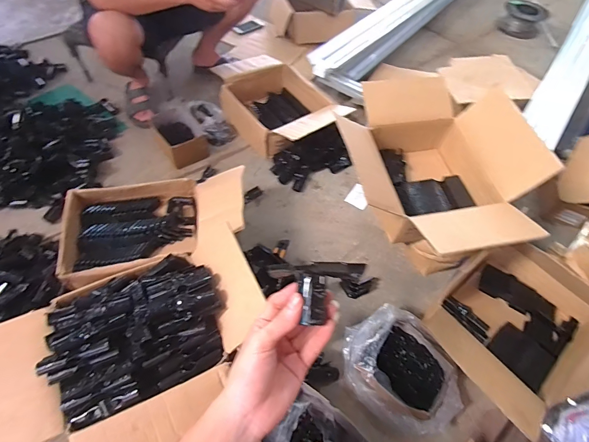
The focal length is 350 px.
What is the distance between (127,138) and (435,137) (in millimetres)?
1064

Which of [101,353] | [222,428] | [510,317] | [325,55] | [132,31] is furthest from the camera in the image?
[325,55]

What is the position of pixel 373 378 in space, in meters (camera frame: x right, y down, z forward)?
(0.172, 0.344, 0.760)

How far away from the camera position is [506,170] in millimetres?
892

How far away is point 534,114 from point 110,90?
1.627m

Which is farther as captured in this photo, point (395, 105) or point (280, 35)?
point (280, 35)

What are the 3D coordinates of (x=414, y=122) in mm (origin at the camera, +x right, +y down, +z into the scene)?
(337, -278, 978)

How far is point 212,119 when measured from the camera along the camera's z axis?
51.91 inches

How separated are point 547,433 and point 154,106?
1597 mm

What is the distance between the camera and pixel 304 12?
1661 millimetres

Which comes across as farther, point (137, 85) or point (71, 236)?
point (137, 85)

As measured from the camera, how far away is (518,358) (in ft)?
2.875

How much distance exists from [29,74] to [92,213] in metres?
0.817

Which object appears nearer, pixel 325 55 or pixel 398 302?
pixel 398 302

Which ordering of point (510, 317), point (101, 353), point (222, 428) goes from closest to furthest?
point (222, 428), point (101, 353), point (510, 317)

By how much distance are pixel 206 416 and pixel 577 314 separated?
3.217ft

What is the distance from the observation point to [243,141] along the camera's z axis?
1300mm

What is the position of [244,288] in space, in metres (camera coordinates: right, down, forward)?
(-0.110, 0.147, 0.761)

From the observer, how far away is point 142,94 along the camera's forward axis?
1371 millimetres

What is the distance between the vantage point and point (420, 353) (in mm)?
846

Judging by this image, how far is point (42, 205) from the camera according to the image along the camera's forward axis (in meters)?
1.064

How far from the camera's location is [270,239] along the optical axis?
1.083 m

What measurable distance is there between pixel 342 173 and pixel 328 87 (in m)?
0.483
